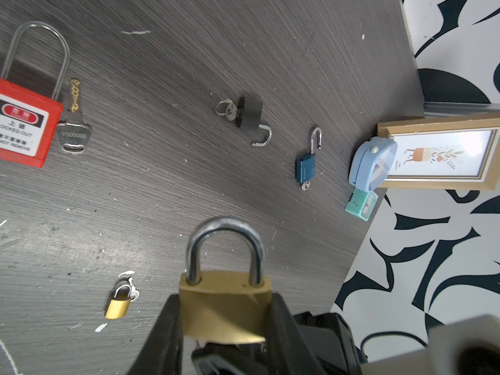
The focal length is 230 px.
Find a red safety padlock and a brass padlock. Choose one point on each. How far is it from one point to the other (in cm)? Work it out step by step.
Red safety padlock: pixel (17, 116), depth: about 14.4 cm
Brass padlock: pixel (224, 299), depth: about 8.4 cm
Gap in the image plane: about 15.4 cm
Depth gap = 14.4 - 8.4 = 6.0 cm
Total distance = sqrt(gap in the image plane^2 + depth gap^2) = sqrt(15.4^2 + 6.0^2) = 16.5 cm
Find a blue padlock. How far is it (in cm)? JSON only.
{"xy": [305, 164], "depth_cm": 34.6}
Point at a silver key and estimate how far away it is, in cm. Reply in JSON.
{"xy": [73, 131], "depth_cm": 17.8}
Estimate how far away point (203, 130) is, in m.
0.25
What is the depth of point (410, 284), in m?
0.57
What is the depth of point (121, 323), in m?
0.25
